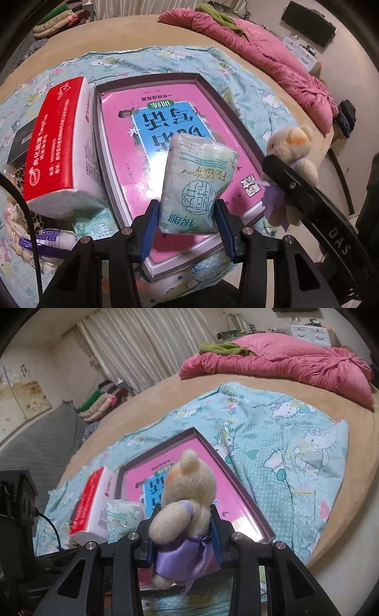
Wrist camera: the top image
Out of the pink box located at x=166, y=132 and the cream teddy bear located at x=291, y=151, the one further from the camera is the pink box.
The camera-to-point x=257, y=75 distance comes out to 18.3 in.
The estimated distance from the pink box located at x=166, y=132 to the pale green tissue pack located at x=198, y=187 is 5.7 in.
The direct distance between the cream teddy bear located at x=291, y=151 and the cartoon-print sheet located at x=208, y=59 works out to 18.7 in.
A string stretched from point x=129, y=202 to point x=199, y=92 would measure 10.3 in.
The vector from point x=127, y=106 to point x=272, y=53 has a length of 29.6 in.
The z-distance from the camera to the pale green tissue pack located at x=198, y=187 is 3.9 in.
